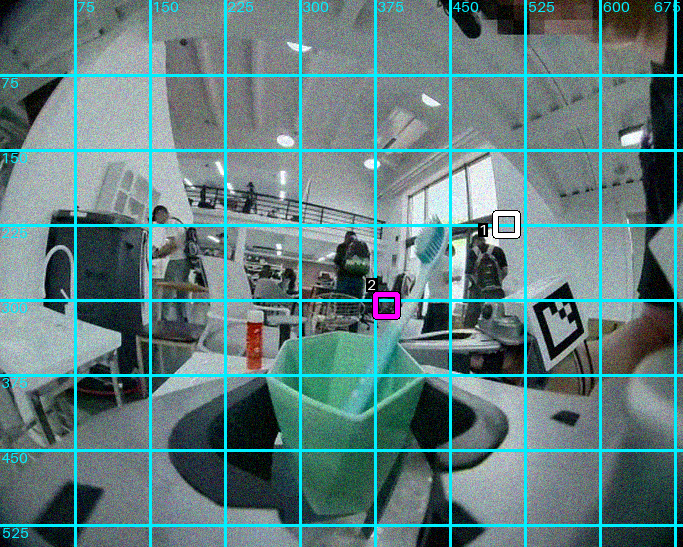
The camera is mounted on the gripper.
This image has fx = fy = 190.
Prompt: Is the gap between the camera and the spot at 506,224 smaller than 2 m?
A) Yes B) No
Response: B)

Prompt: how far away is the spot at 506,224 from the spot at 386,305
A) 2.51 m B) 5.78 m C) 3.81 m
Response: C)

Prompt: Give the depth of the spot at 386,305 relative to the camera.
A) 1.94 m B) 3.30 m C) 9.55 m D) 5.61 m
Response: D)

